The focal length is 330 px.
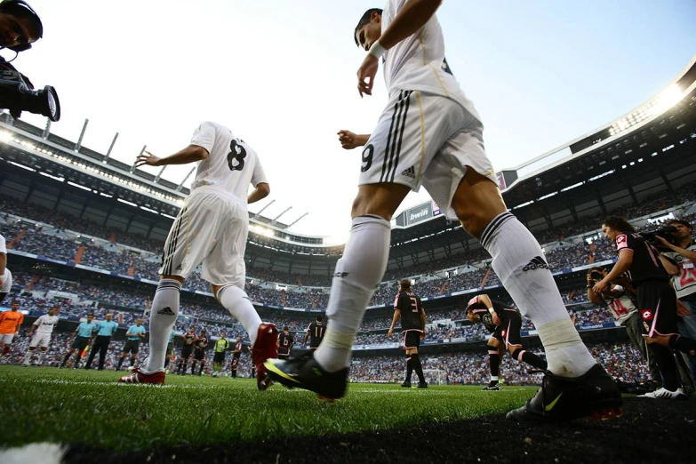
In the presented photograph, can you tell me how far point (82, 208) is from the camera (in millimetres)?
26672

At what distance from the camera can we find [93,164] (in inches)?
1002

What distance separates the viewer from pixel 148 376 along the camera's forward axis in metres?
2.77

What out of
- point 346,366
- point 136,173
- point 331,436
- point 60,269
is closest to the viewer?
point 331,436

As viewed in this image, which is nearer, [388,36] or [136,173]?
[388,36]

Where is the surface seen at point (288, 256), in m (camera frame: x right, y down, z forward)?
(-6.59, 2.71, 36.41)

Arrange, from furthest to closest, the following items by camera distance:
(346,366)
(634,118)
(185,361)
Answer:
(634,118), (185,361), (346,366)

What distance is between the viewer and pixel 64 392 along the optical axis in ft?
4.91

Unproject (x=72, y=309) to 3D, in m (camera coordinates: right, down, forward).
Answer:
(-18.39, 5.19, 21.95)

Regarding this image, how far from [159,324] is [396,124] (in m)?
2.58

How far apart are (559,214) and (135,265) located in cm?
3371

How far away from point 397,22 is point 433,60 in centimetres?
34

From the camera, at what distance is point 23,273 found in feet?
72.4

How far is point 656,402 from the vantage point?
8.04 feet

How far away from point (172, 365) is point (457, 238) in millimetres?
24299

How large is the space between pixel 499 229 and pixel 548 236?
94.4 ft

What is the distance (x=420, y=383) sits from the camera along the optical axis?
680cm

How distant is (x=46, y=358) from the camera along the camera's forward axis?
17703 millimetres

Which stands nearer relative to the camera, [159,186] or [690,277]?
[690,277]

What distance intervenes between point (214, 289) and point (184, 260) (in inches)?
17.2

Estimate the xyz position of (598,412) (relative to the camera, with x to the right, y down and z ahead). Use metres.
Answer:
(0.89, 0.64, 1.17)

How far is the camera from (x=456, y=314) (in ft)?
88.5

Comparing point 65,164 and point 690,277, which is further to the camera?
point 65,164
